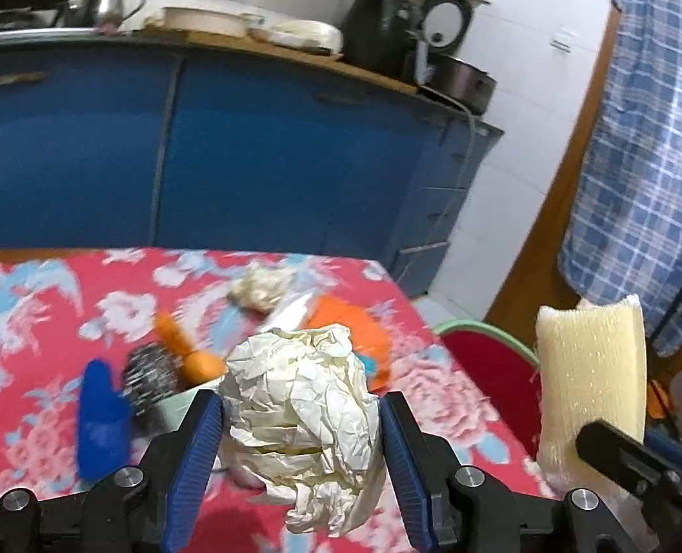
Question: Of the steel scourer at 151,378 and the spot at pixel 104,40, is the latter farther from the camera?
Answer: Yes

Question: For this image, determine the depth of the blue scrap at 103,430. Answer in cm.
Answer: 19.0 cm

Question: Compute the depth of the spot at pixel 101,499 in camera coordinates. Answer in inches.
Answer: 2.3 in

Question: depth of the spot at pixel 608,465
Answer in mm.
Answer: 121 mm

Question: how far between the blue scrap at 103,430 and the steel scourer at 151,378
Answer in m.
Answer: 0.055 m

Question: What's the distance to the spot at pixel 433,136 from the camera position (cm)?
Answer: 111.6 cm

